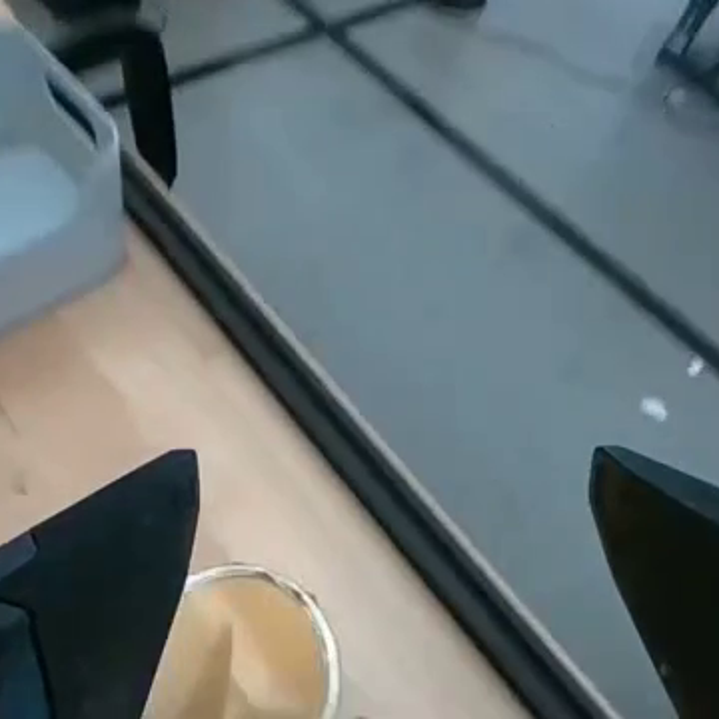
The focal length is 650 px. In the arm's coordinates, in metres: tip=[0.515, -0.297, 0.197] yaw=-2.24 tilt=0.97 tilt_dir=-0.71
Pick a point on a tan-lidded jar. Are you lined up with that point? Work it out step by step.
Tan-lidded jar: at (254, 638)
Spot straight below the gripper: (328, 673)
Error right in the picture: about -0.027 m
Error up in the picture: about -0.008 m, after correcting for the viewing angle (in raw pixels, the point is above the landing spot)
Picture right, in the arm's axes = (cos(yaw), sin(yaw)) = (cos(-2.24), sin(-2.24)) = (-0.620, -0.784)
Picture up, in the arm's axes = (-sin(yaw), cos(yaw)) = (0.784, -0.620)
Move = error right * picture right + error up * picture up = -0.027 * (-0.620, -0.784) + (-0.008) * (0.784, -0.620) = (0.010, 0.026) m
Goal = tip + move = (0.515, -0.297) + (0.010, 0.026) = (0.525, -0.271) m
Length of the move = sqrt(0.010^2 + 0.026^2) = 0.028 m
Lined up (within 0.02 m)? 0.028 >= 0.02, so no
